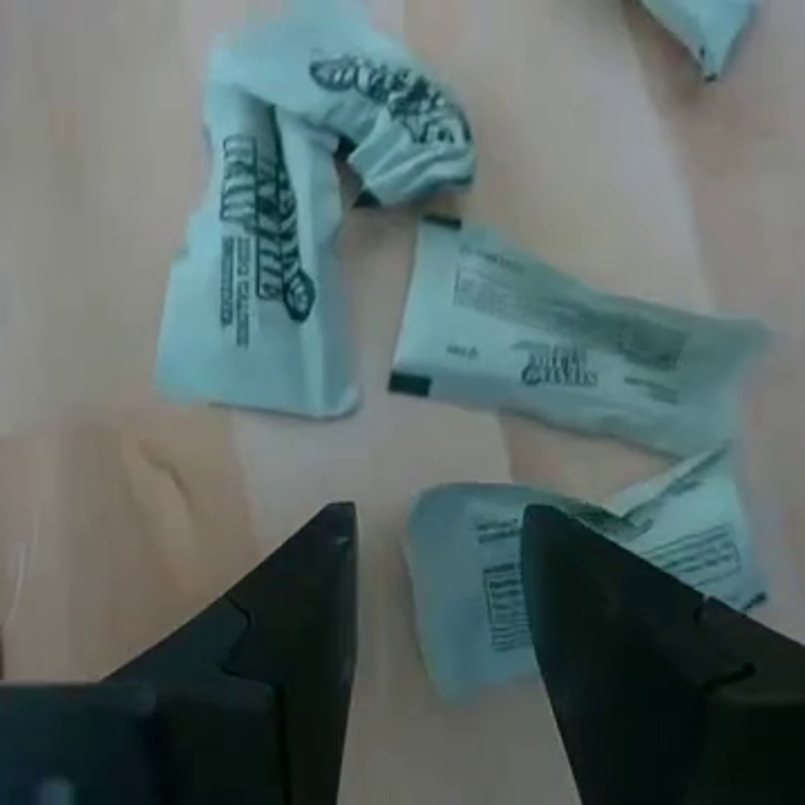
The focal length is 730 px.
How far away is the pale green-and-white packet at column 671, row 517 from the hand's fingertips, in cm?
Distance is 4.2 cm.

